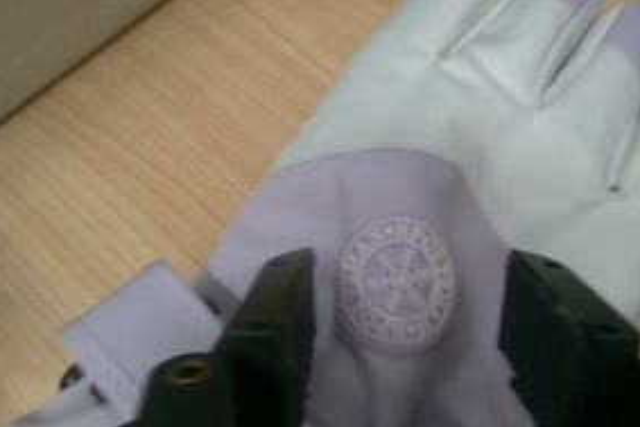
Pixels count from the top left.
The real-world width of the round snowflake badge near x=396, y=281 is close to 2.2 cm.
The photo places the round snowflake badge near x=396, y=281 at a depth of 9.3 cm.
